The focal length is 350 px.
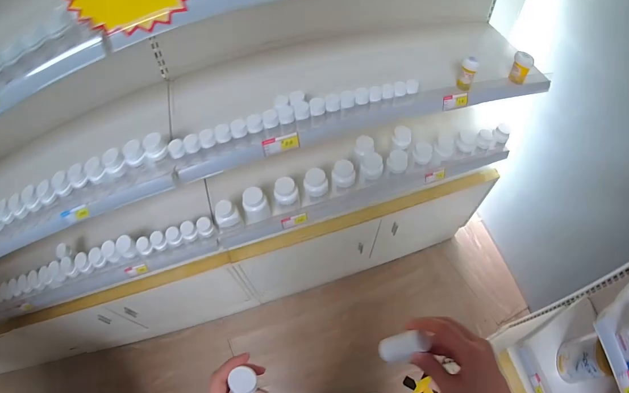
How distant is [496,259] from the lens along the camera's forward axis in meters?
1.490

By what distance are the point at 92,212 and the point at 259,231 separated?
16.63 inches

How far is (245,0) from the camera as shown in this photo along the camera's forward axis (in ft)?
1.188

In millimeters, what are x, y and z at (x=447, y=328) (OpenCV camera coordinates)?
(121, 121, 289)

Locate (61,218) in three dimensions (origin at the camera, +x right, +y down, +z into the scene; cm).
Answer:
(-49.0, 3.6, 54.4)

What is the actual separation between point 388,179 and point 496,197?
2.870ft

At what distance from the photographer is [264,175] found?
891 millimetres

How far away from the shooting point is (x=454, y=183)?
1.031 m

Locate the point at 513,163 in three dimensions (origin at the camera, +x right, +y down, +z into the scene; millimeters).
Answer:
(835, -147, 1297)

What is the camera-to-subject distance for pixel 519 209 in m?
1.489

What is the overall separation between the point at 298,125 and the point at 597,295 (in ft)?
3.000

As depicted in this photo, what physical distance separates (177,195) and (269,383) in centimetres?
85.2

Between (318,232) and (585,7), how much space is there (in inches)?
47.42

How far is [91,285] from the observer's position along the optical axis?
0.796m

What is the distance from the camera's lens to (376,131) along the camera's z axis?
973 mm

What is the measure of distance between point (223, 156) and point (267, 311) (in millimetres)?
985

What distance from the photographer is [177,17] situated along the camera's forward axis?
34.8 centimetres

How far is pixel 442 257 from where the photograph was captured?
1.468m
